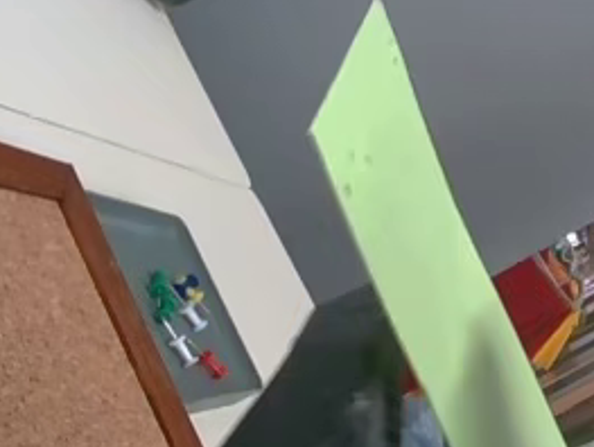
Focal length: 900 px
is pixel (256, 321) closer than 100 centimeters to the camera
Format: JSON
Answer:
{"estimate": true}
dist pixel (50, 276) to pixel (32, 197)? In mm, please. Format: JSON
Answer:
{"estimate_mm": 33}
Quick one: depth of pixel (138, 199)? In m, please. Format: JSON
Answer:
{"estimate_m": 0.433}
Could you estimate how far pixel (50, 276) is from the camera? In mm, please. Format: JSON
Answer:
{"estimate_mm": 296}
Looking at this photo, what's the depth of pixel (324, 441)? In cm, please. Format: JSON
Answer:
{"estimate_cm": 6.8}
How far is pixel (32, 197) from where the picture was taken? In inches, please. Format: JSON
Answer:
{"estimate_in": 12.4}
